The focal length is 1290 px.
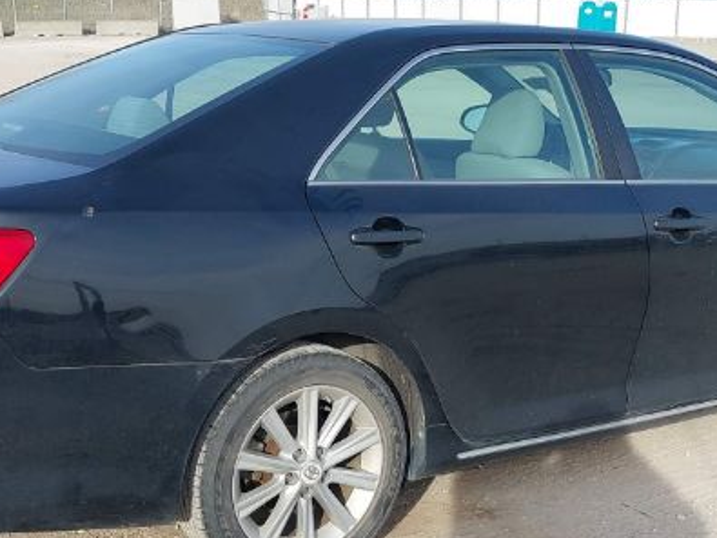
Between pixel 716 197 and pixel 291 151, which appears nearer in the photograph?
pixel 291 151

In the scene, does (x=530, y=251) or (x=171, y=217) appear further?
(x=530, y=251)

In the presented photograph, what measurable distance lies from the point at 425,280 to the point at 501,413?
586mm

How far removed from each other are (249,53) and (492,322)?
1173 millimetres

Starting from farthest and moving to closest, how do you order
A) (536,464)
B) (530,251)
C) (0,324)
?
(536,464), (530,251), (0,324)

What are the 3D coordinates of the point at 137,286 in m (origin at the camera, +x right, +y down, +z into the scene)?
(-0.58, 0.05, 3.37)

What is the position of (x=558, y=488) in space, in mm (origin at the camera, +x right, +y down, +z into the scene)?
(737, 808, 4724)

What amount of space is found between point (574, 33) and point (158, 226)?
1.87 metres

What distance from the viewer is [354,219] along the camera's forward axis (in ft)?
12.3

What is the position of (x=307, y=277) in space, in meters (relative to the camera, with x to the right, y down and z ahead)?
(-0.14, 0.02, 3.63)

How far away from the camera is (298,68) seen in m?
3.94

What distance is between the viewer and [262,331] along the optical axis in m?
3.57

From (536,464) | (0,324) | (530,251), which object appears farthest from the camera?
(536,464)

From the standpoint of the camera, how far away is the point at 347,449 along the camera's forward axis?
3.86 metres

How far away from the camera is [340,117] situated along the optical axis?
12.8ft

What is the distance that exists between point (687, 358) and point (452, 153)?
1185 mm

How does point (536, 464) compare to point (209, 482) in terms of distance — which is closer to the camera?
point (209, 482)

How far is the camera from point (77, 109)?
4159 millimetres

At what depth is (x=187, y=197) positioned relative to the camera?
3.51 meters

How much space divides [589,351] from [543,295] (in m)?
0.31

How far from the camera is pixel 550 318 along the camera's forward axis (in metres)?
4.19

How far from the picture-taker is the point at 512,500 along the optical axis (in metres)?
4.60

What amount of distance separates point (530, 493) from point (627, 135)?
1.32 m
